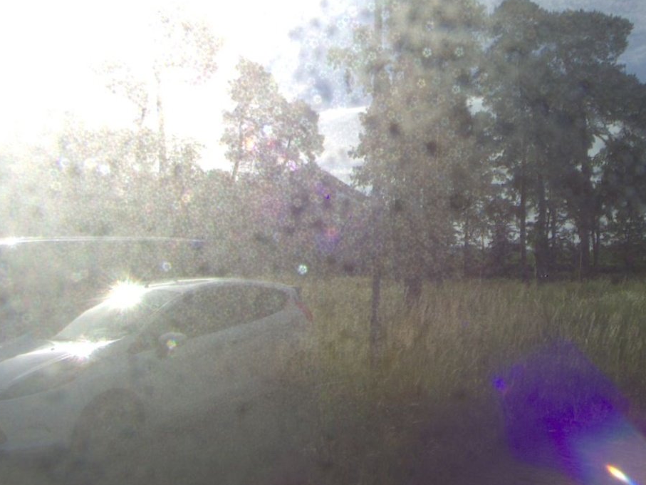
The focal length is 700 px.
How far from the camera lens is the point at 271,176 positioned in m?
68.8

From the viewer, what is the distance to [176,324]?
8070 millimetres

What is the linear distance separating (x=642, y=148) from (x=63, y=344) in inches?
1829

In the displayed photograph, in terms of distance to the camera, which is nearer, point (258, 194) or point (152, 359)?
point (152, 359)

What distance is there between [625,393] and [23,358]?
587cm

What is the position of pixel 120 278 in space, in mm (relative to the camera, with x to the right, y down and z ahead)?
(-2488, 438, 9064)

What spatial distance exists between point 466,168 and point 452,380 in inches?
2318

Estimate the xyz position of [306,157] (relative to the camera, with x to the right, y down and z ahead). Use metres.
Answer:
(-1.41, -7.96, 68.80)

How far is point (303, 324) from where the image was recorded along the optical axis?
8.17 meters

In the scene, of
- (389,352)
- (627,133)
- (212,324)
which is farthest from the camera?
(627,133)

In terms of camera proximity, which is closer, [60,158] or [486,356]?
[486,356]

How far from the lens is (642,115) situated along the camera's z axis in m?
43.4

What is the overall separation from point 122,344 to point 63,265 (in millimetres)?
2629

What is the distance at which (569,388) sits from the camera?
7416 millimetres

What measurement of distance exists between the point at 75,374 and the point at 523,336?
14.7ft

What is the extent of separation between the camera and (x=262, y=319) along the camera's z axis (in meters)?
7.68

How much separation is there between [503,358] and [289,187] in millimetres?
60485

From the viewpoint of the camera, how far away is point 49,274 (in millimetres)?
8935

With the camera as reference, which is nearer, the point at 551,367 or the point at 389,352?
the point at 389,352

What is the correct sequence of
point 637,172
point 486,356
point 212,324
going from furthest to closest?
point 637,172 > point 212,324 > point 486,356

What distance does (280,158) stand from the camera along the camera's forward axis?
7333 centimetres

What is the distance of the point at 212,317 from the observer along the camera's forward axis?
7767 millimetres

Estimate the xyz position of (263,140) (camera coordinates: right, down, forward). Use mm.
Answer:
(-5628, -9529, 69324)
